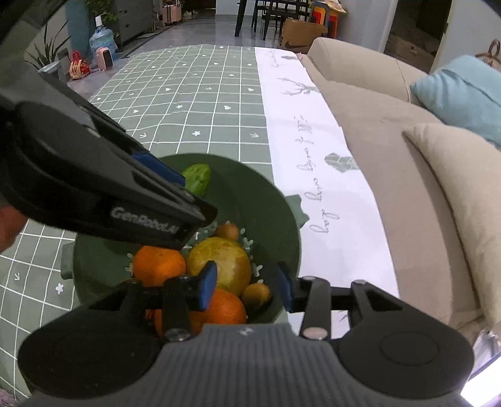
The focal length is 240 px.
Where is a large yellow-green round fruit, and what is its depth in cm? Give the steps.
Pixel: (230, 257)
Opposite edges: (192, 248), (250, 276)
Size in pixels = √((250 - 192)² + (276 - 248)²) = 64 px
Actual size ≈ 5.5 cm
Distance from the camera = focal length · actual size / size in pixels = 240 · 5.5 / 64 = 20.6 cm
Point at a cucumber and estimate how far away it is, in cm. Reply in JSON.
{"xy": [197, 174], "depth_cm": 22.0}
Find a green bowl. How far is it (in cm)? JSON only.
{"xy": [246, 199], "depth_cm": 24.2}
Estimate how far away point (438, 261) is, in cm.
26.1
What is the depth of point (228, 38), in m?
2.246
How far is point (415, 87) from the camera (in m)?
0.613
